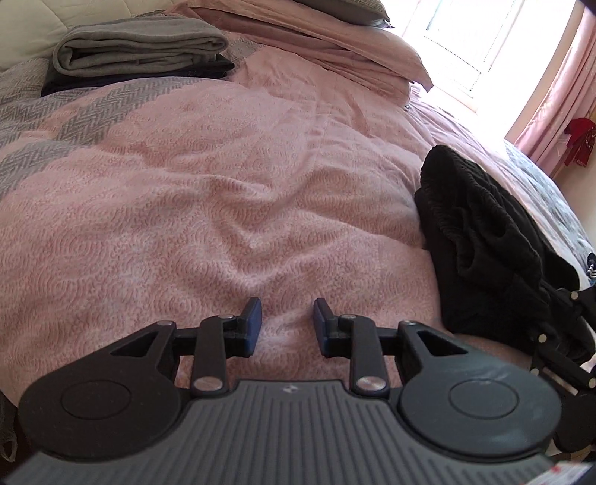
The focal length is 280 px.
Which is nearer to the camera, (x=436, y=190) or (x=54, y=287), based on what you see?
(x=54, y=287)

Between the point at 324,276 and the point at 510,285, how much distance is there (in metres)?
0.14

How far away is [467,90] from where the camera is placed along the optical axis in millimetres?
2044

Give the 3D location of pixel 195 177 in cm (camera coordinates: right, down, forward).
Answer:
(-7.0, -4.5, 19.5)

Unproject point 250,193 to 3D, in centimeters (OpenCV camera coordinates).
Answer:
(-2.9, -3.3, 20.6)

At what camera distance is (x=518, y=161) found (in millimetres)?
913

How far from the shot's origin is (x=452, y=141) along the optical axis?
57.1 centimetres

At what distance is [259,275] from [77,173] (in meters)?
0.15

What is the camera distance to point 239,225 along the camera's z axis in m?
0.19

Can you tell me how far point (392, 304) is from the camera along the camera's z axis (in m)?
0.17

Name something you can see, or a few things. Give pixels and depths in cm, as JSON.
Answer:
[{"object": "pink bedspread", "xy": [224, 194], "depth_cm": 19.9}, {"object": "black pants", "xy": [484, 239], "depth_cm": 17.6}]

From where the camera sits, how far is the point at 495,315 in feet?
0.54

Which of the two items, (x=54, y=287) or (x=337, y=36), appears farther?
(x=337, y=36)

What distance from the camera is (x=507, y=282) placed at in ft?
0.51

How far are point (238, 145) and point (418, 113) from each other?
2.165ft

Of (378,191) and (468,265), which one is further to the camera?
(378,191)

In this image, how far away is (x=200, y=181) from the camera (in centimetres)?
19.3

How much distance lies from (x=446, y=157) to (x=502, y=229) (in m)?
0.10
